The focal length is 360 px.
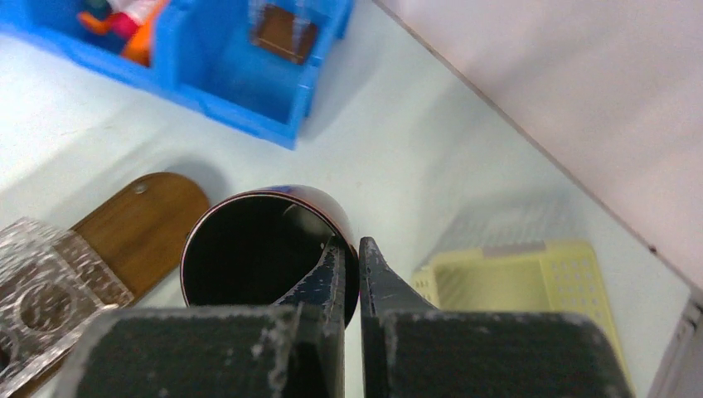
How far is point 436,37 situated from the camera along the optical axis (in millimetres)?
543

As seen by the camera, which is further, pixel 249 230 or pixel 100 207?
pixel 100 207

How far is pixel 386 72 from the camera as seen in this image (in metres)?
0.516

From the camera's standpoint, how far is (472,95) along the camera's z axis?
53.6 cm

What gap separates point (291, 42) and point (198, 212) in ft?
0.837

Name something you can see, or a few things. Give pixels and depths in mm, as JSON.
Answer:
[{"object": "yellow basket", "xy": [514, 282], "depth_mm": 469}, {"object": "dark mug", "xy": [249, 257], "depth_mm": 160}]

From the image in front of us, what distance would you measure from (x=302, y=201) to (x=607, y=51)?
0.444 metres

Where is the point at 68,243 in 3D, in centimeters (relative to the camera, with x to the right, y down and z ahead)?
(-28.4, 4.2, 35.1)

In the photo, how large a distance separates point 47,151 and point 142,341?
0.493 m

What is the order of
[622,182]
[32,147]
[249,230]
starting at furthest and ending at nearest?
1. [622,182]
2. [32,147]
3. [249,230]

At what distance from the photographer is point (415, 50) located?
53.7 cm

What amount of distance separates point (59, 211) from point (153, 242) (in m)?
0.116

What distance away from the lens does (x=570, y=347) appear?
1.24 inches

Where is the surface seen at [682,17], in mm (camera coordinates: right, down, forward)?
(313, -174, 338)

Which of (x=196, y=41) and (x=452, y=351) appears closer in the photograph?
(x=452, y=351)

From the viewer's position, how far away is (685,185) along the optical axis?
45.2 centimetres

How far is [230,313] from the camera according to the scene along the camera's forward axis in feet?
0.112

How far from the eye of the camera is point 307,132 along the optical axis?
467 millimetres
